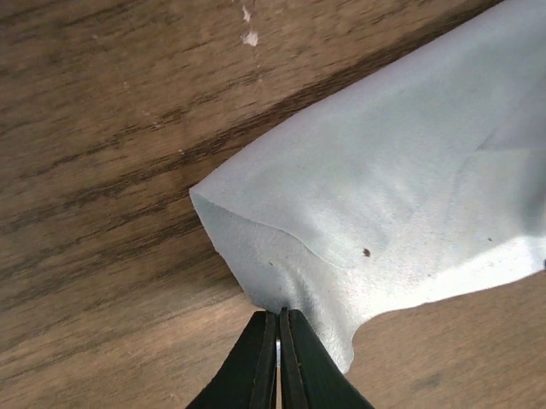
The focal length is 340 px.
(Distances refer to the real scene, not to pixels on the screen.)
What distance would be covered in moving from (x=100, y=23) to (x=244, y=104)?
0.035 meters

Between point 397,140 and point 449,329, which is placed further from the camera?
point 449,329

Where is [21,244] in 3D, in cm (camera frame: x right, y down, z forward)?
(-6.5, 0.9, 8.4)

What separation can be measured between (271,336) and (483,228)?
90mm

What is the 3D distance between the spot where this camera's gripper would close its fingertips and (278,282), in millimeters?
14

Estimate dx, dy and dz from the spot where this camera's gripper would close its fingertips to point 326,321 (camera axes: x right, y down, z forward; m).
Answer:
(0.016, 0.003, 0.015)

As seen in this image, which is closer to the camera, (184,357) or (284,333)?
(284,333)

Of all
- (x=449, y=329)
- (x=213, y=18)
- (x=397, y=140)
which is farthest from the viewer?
(x=449, y=329)

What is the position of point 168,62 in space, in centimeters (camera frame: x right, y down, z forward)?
(-2.5, -3.3, 7.6)

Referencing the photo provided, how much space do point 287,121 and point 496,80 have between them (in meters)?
0.062

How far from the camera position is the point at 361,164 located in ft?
0.315

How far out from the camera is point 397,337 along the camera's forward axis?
5.36 inches

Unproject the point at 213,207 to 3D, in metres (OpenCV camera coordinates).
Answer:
(-0.017, 0.000, 0.092)

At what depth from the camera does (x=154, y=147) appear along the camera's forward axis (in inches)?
3.25

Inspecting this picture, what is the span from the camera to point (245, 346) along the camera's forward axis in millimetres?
70

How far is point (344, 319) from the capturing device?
11.9 cm

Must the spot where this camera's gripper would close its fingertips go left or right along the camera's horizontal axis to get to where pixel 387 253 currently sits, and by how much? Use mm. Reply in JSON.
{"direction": "right", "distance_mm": 37}

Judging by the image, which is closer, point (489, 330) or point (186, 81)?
point (186, 81)

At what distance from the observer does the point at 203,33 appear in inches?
2.96

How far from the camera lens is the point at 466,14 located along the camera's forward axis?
8.8cm

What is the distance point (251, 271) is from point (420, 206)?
59 millimetres

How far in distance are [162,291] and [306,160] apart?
58 mm

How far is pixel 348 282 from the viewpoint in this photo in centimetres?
11.4

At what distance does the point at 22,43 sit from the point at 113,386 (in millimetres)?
103

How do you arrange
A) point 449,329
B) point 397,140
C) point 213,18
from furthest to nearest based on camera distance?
1. point 449,329
2. point 397,140
3. point 213,18

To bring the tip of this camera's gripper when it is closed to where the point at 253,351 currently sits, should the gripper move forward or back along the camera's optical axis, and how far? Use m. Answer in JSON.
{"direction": "back", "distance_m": 0.028}

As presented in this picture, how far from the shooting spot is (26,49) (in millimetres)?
68
